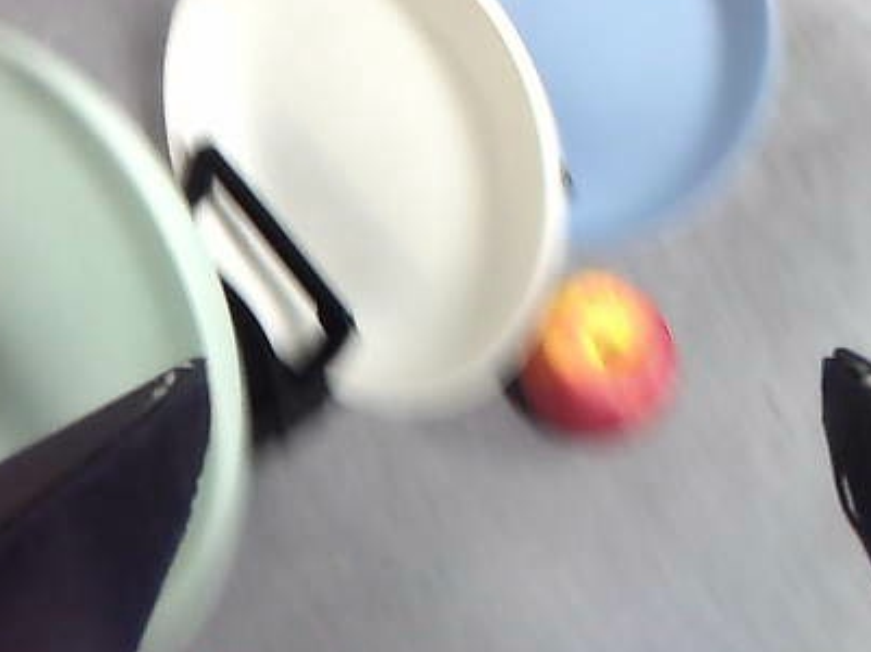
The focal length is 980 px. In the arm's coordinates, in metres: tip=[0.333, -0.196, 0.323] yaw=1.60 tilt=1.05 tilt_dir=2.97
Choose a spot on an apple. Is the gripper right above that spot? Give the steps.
Apple: at (600, 366)
Where the gripper would land: below the picture
Offset right in the picture ≈ 0.125 m
Offset up in the picture ≈ 0.147 m
Picture right, in the arm's axes = (cos(yaw), sin(yaw)) = (cos(1.60), sin(1.60)) = (-0.029, 1.000)
Picture up, in the arm's axes = (-sin(yaw), cos(yaw)) = (-1.000, -0.029)
Move = offset right · picture right + offset up · picture up = 0.125 · (-0.029, 1.000) + 0.147 · (-1.000, -0.029) = (-0.151, 0.121) m
Target = tip + move = (0.333, -0.196) + (-0.151, 0.121) = (0.182, -0.075) m
Distance to move = √((-0.151)² + 0.121²) = 0.193 m
Lined up (within 0.02 m)? 0.193 ≥ 0.02, so no
